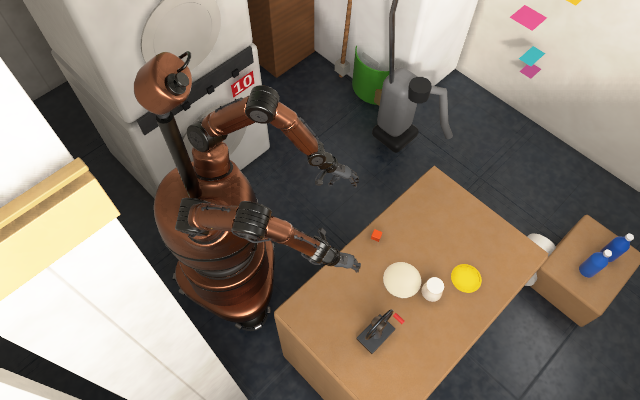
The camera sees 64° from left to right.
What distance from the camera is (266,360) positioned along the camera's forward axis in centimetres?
255.4

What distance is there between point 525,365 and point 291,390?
1170 millimetres

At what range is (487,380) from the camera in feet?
8.25

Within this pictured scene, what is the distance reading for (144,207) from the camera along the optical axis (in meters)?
2.98

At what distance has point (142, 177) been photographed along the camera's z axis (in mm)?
2795

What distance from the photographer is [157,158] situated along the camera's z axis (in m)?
2.46

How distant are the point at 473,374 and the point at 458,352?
2.476 feet

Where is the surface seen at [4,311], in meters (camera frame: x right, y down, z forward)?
(-0.468, 0.165, 0.758)

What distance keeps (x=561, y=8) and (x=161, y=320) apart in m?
2.58

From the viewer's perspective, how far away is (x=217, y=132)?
5.781 feet

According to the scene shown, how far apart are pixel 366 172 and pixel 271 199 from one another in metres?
0.60

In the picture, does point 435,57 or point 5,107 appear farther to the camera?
point 435,57

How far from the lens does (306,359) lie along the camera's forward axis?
2055 mm

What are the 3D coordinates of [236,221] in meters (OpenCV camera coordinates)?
(-0.233, 0.060, 1.425)

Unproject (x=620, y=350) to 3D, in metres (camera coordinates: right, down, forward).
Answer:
(1.523, 0.763, 2.592)

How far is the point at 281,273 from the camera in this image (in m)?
2.78

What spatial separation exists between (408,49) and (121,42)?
1.59 meters

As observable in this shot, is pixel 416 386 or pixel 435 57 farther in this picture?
pixel 435 57

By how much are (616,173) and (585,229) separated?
0.65 metres

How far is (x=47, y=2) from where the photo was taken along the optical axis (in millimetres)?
1835

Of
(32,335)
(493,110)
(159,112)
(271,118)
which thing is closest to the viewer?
(32,335)

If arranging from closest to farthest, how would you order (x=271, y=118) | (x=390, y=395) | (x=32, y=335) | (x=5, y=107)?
(x=5, y=107) < (x=32, y=335) < (x=271, y=118) < (x=390, y=395)

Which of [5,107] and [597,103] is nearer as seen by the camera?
[5,107]
